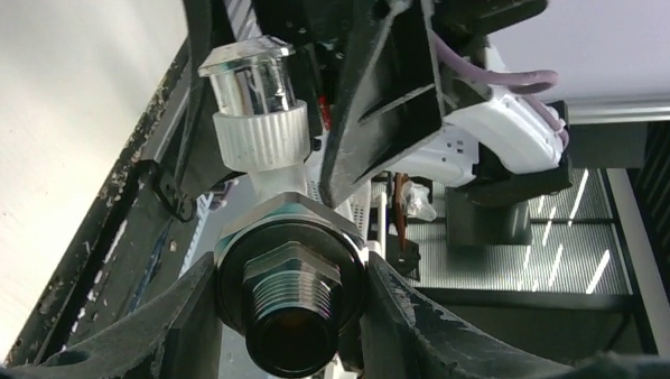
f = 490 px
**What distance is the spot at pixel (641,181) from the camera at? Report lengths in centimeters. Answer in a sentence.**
Relative to the camera, the spot at pixel (641,181) sits at a depth of 417.3 centimeters.

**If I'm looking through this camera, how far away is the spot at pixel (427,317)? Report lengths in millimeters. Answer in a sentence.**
From the lens, the spot at pixel (427,317) is about 96 millimeters away.

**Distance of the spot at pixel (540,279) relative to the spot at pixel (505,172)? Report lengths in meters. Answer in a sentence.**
Measured point to point, the spot at pixel (505,172) and the spot at pixel (540,279) are 4.043 meters apart.

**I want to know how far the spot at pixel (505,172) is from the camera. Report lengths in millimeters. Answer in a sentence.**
The spot at pixel (505,172) lies at roughly 544 millimeters from the camera.

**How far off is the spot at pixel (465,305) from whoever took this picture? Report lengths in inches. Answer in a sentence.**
The spot at pixel (465,305) is at a depth of 166.0 inches.

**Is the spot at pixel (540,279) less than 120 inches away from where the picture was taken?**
no

